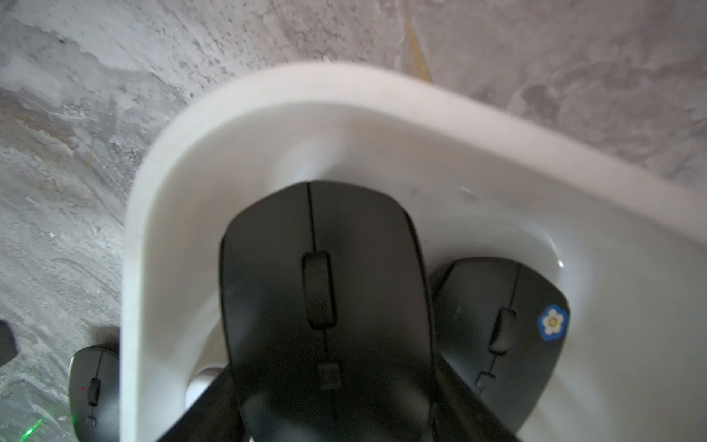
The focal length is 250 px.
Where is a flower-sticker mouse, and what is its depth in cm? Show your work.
Pixel: (553, 318)
Opposite edges: (546, 340), (558, 306)
Span in the image = sqrt((558 - 546)**2 + (340 - 306)**2) = 36 px
Real span ~ 1.3 cm
Distance from the camera = focal length * real span / span in the image = 250 * 1.3 / 36 = 9.0 cm
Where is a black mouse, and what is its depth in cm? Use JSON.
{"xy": [94, 370], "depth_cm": 16.1}
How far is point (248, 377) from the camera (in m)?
0.064
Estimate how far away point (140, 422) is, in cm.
8.3
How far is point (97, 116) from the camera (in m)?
0.122
